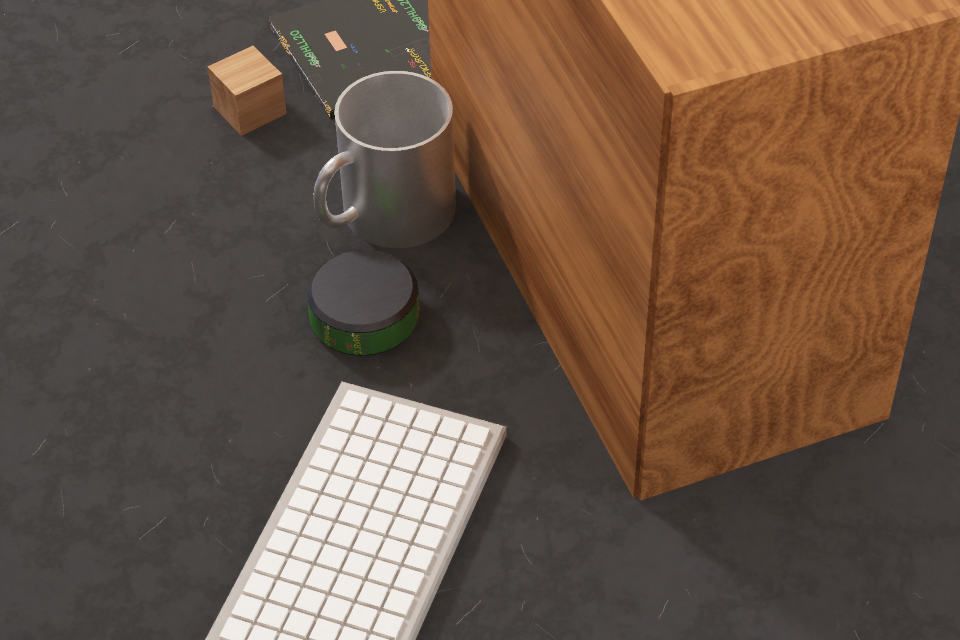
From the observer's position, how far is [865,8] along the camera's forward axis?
113.9 cm

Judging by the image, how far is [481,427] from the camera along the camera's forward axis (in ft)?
4.602

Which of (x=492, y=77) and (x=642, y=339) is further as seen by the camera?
(x=492, y=77)

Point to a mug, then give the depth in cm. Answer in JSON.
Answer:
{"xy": [392, 179], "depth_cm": 148.9}

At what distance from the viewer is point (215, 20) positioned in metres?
1.737

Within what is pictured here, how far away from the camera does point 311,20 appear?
1720 mm

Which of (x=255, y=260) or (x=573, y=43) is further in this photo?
(x=255, y=260)

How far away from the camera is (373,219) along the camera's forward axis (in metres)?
1.527

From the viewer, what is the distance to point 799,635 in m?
1.303

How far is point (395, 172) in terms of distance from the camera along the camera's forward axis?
1.483m

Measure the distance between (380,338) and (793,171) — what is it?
1.308 ft

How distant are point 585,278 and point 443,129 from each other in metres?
0.210

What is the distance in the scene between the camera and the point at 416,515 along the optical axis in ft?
4.435

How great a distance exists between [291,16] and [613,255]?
574 mm

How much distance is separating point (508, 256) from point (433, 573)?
301 mm

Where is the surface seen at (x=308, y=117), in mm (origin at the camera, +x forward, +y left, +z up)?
(1650, 146, 173)

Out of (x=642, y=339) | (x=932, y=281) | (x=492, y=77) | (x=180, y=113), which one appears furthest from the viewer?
(x=180, y=113)

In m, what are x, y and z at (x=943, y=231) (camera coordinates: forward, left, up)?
(1.551, -0.372, 0.071)
